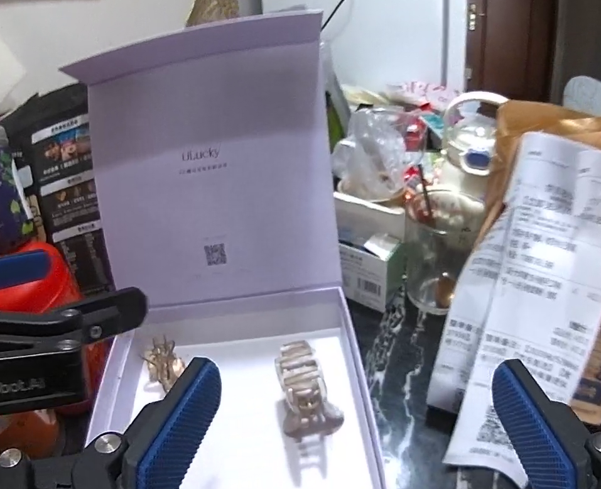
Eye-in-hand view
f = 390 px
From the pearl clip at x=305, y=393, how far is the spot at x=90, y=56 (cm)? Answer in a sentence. The distance is about 30.7 centimeters.
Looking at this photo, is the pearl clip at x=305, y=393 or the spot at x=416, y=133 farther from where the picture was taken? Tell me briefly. Probably the spot at x=416, y=133.
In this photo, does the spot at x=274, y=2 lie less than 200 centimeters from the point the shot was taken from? Yes
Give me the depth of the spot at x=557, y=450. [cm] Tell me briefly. 6.5 centimeters.
